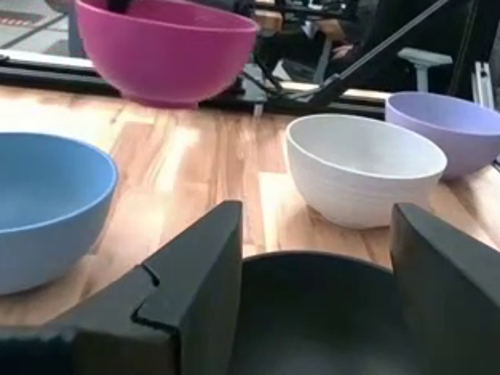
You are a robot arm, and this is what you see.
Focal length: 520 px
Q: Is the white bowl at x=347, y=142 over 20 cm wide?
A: No
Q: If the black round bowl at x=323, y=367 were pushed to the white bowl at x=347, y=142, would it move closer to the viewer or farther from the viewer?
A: farther
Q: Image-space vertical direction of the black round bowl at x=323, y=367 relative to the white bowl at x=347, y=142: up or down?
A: down
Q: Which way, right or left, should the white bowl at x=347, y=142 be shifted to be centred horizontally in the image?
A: left
